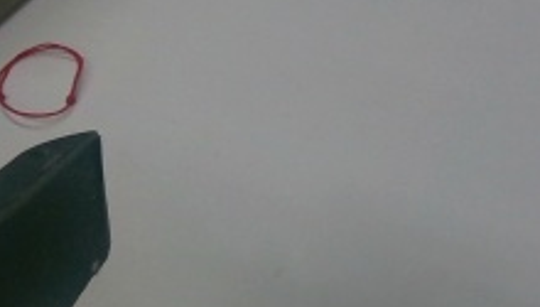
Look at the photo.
The spot at pixel (x=168, y=160) has a depth from the camera of 24cm.
Looking through the camera, the spot at pixel (x=521, y=116) is about 24cm away.
Relative to the camera, the spot at pixel (x=398, y=256) sits at a depth of 20cm.
The spot at pixel (x=298, y=35) is at a depth of 29cm.
The segment joining the spot at pixel (x=133, y=111) and the spot at pixel (x=62, y=131) has a length of 3cm.
Relative to the camera, the spot at pixel (x=332, y=77) sits at a depth of 26cm.
The distance between the camera and the spot at pixel (x=133, y=111) comes out to 26cm.
